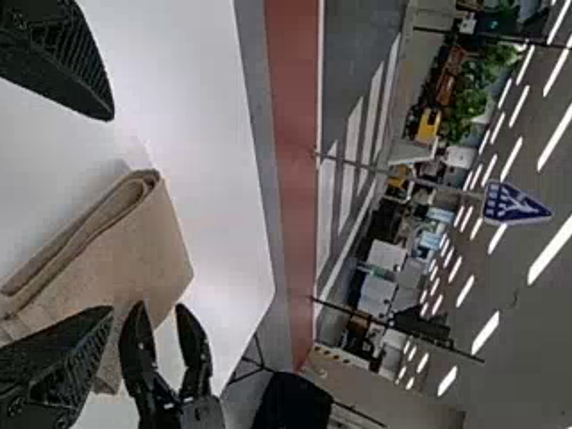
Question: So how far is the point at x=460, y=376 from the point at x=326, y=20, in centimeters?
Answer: about 637.8 centimeters

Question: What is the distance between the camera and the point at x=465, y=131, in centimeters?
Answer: about 868.1 centimeters

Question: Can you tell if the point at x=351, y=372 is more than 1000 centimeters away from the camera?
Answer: no

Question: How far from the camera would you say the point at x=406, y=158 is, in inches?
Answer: about 293.2 inches

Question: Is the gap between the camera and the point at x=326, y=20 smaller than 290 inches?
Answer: yes

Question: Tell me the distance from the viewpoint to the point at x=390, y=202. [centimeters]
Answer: about 929.7 centimeters

